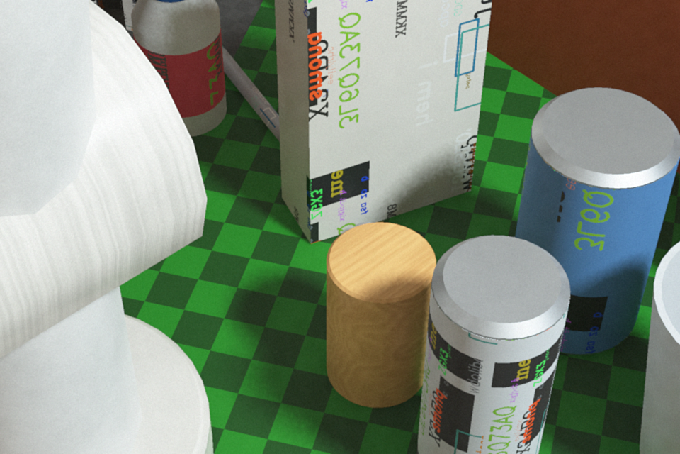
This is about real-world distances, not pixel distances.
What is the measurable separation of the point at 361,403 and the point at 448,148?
0.15m

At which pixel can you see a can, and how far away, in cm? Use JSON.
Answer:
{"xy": [598, 205], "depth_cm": 55.5}

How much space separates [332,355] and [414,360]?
39 mm

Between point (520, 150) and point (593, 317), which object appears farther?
point (520, 150)

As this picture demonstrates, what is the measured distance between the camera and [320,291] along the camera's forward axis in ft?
2.17

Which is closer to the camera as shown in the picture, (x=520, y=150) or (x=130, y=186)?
(x=130, y=186)

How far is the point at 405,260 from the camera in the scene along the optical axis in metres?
0.57

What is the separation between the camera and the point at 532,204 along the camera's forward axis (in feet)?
1.92

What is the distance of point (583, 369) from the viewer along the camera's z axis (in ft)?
2.06

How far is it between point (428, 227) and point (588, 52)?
143mm

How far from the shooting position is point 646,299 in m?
0.66

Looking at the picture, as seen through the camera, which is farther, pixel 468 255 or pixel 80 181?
pixel 468 255

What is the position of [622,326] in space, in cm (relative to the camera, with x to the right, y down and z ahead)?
(13.8, 4.8, 62.4)

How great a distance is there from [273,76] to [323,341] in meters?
0.21

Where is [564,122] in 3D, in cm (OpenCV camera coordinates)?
(10.0, -4.7, 57.1)

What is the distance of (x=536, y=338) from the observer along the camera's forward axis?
0.48m

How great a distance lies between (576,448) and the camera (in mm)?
596

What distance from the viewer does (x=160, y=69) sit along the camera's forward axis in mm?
710
